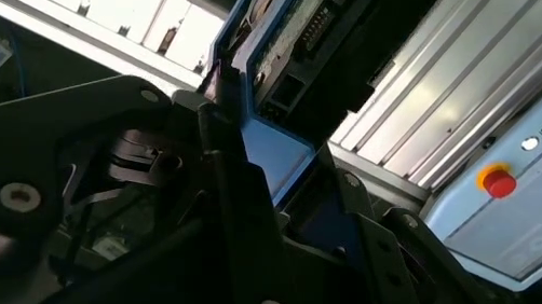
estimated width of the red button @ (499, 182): 1.2 inches
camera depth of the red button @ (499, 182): 17.3 inches
